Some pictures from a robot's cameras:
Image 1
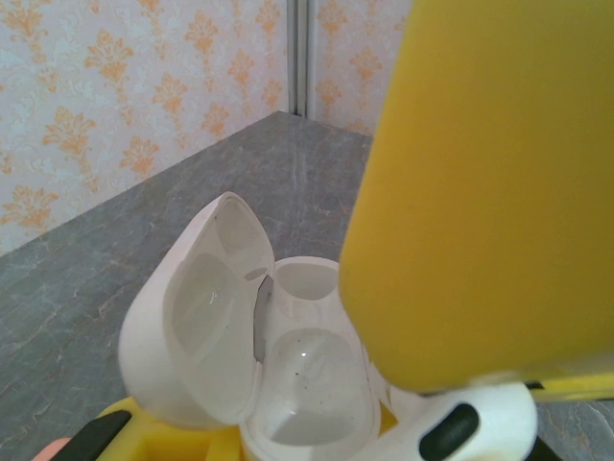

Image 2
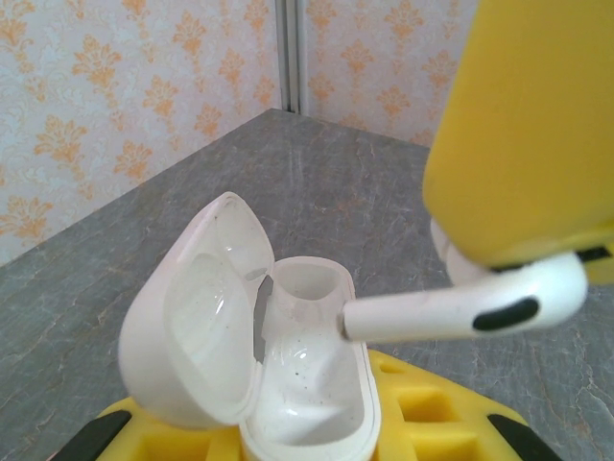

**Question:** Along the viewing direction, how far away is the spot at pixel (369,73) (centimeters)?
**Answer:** 63.2

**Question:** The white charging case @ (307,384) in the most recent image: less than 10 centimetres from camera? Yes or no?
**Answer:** yes

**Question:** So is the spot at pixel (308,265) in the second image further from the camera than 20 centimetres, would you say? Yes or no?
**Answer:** no

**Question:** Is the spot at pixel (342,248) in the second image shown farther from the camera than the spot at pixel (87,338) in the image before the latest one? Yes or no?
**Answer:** yes

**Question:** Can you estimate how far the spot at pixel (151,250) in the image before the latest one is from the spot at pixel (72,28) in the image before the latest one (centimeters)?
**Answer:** 24.1

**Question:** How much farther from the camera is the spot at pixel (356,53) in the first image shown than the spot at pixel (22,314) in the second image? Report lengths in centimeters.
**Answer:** 27.8

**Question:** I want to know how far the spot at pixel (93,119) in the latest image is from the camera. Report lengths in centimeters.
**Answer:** 43.8

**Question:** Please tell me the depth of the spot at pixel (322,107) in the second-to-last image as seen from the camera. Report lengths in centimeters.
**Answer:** 72.8

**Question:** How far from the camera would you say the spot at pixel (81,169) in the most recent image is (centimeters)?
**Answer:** 44.5

